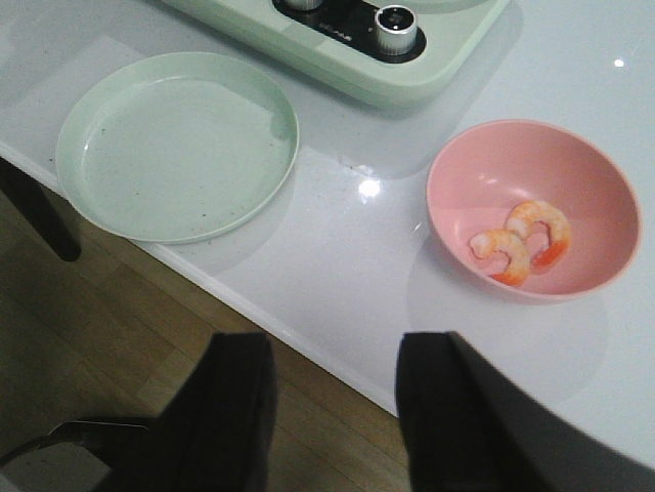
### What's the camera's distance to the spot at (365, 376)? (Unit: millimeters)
329 mm

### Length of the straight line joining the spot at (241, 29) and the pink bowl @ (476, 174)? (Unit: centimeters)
22.6 cm

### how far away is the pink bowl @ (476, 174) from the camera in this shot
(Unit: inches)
14.6 in

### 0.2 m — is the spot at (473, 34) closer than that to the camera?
No

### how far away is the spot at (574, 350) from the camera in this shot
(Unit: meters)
0.337 m

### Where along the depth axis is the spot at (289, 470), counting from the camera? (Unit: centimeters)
100.8 cm

